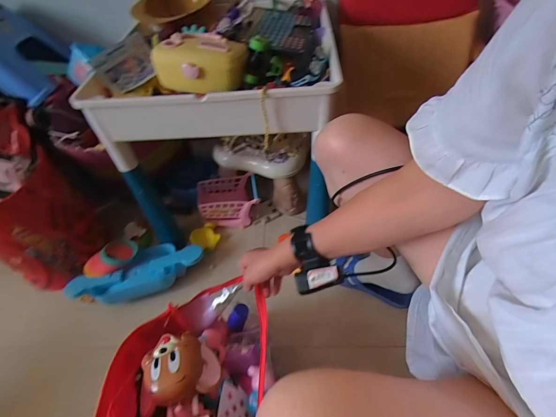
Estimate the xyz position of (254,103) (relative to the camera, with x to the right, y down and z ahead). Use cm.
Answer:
(-4.3, -19.3, 57.4)

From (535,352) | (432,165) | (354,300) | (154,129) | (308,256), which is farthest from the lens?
(354,300)

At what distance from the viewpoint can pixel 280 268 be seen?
503 mm

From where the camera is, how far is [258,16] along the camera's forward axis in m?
0.82

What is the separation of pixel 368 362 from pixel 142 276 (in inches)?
23.67

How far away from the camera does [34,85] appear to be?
85.0cm

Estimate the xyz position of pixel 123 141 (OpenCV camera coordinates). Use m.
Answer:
(-0.319, -0.139, 0.649)

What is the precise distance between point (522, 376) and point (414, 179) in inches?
8.16

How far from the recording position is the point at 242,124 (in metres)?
0.61

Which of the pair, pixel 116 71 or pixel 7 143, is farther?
pixel 7 143

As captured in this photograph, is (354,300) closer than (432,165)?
No

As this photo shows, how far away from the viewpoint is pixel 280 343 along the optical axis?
73.9 cm

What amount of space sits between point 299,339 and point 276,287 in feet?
0.83

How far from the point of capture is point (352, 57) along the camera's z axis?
832mm

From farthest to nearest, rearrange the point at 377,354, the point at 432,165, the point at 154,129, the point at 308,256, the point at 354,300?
1. the point at 354,300
2. the point at 377,354
3. the point at 154,129
4. the point at 308,256
5. the point at 432,165

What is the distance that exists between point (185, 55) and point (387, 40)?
547 mm

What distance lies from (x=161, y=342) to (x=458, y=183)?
1.579 feet

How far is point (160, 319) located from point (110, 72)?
517 millimetres

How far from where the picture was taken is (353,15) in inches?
34.42

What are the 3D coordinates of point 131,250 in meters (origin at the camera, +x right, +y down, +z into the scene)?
(-0.423, 0.121, 0.906)

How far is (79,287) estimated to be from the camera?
81.8 cm

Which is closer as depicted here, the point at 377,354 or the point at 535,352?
the point at 535,352

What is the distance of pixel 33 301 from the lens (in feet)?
2.99
